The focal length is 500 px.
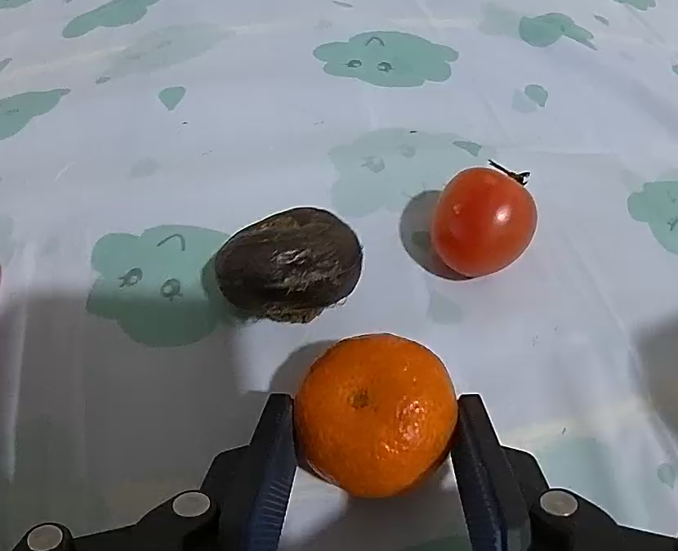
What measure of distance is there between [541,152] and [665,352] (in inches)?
3.79

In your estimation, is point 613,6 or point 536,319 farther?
point 613,6

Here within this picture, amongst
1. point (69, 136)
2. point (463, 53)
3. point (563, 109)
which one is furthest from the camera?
point (463, 53)

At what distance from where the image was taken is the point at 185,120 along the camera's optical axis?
0.644ft

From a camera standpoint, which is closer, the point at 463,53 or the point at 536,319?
the point at 536,319

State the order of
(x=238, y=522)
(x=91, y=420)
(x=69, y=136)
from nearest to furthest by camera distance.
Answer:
1. (x=238, y=522)
2. (x=91, y=420)
3. (x=69, y=136)

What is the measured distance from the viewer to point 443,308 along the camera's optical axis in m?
0.152

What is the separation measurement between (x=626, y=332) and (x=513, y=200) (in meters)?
0.061

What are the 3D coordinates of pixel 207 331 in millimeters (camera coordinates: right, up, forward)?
(-39, -16, 146)

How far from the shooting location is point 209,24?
0.792 feet

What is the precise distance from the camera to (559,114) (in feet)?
0.687

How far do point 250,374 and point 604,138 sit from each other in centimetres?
18.3

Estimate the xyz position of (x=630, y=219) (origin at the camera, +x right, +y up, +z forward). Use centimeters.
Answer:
(11.6, 2.3, 17.6)

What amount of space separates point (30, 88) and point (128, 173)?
10.5 centimetres

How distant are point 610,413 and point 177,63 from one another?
23.3 centimetres

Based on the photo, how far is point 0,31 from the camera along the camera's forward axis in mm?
254

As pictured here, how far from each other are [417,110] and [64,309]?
0.517 feet

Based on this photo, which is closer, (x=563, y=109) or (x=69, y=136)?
(x=69, y=136)

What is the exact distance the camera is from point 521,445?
0.423ft

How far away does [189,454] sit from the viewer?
0.411ft

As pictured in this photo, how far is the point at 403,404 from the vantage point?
0.104 meters

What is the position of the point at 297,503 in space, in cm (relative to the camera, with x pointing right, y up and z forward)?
(-1.1, -5.8, 12.0)

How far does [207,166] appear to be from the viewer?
18.2cm
